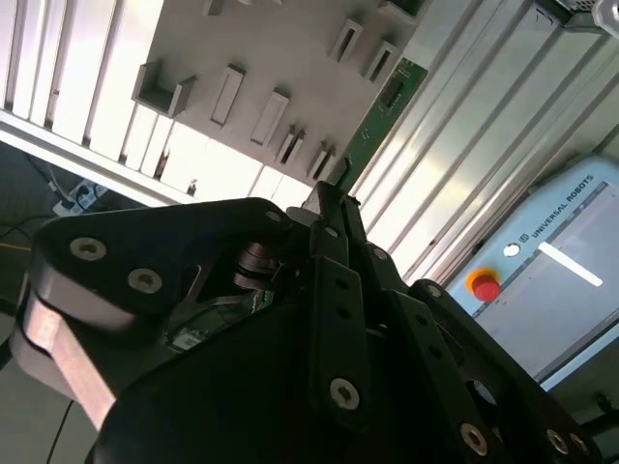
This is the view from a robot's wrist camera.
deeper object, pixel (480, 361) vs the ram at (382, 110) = ram at (382, 110)
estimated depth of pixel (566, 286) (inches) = 17.7
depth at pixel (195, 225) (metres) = 0.096
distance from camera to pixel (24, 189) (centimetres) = 131.2
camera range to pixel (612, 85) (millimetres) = 364
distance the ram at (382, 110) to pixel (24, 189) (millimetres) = 1532
